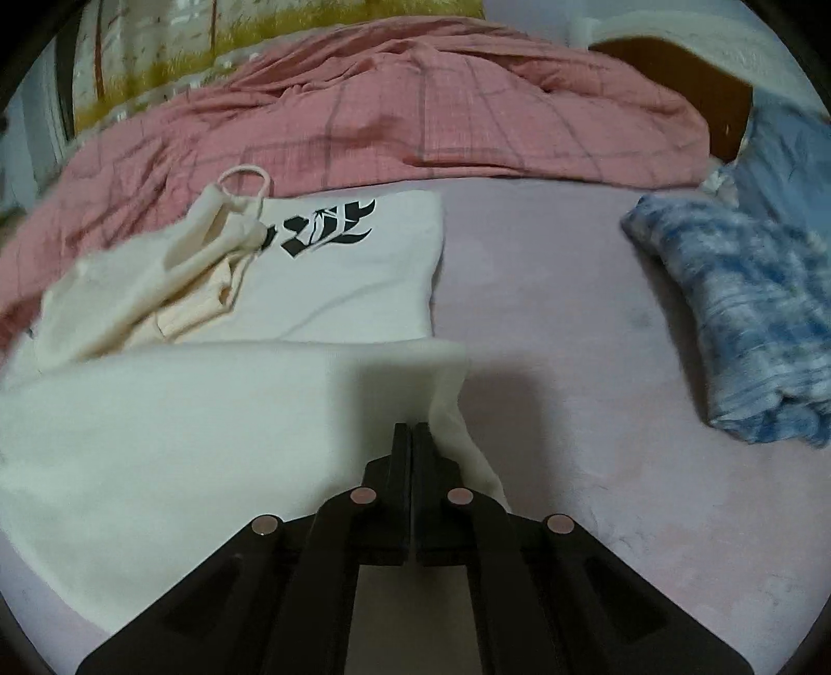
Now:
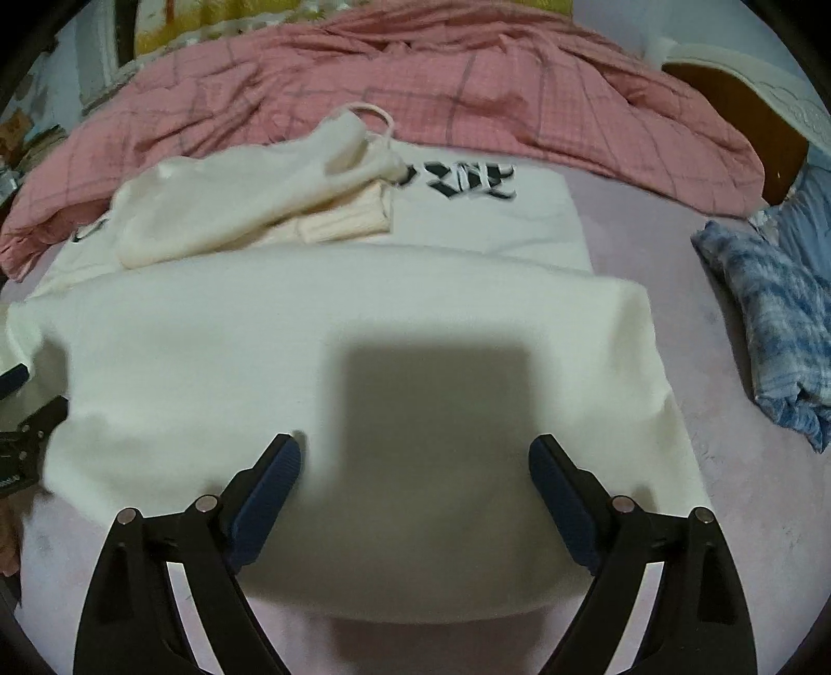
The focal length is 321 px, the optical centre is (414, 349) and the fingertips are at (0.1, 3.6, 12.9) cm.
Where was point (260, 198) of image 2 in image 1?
[121, 302]
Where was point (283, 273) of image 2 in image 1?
[119, 382]
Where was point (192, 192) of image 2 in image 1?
[84, 299]
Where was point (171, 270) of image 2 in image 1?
[55, 382]
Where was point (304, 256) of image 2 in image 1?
[129, 365]
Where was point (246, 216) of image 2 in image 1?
[112, 321]
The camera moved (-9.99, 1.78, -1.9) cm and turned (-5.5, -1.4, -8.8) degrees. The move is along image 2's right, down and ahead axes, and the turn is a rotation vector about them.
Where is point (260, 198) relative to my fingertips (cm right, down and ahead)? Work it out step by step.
Same point in image 1: (121, 302)
Lens distortion: too large to triangulate
Estimated depth ≈ 17.3 cm
Right of the camera ≈ -9.9 cm
Down from the camera ≈ -9.8 cm
Offset = (right, down, depth) - fingertips = (-9.9, -9.8, 17.3) - (0.1, 3.6, 12.9) = (-10.0, -13.4, 4.4) cm
Is that point where the fingertips would close? no
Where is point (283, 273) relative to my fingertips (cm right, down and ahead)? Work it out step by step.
Same point in image 1: (119, 382)
Lens distortion: too large to triangulate
Estimated depth ≈ 14.1 cm
Right of the camera ≈ -6.2 cm
Down from the camera ≈ -3.6 cm
Offset = (right, down, depth) - fingertips = (-6.2, -3.6, 14.1) - (0.1, 3.6, 12.9) = (-6.3, -7.2, 1.2) cm
Is that point where the fingertips would close? no
